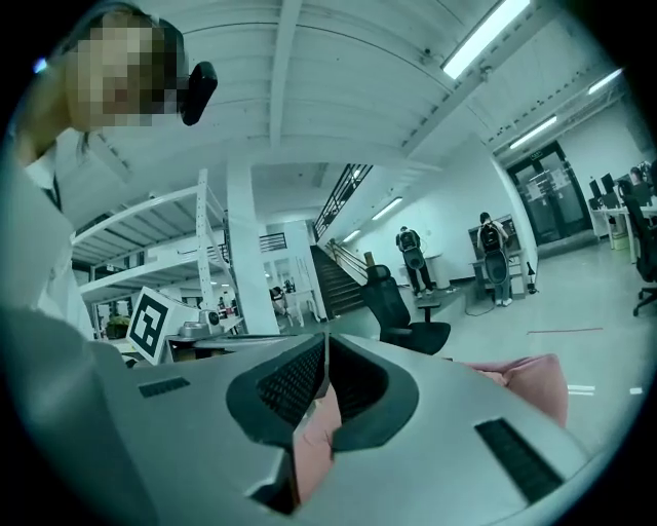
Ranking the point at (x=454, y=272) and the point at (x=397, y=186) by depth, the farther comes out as the point at (x=397, y=186).
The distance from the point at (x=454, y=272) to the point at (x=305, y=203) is 13 feet.
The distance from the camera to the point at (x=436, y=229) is 10 feet.
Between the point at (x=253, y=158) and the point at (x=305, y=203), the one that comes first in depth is the point at (x=253, y=158).
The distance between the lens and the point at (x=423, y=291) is 9 feet.
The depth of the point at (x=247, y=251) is 4 feet.
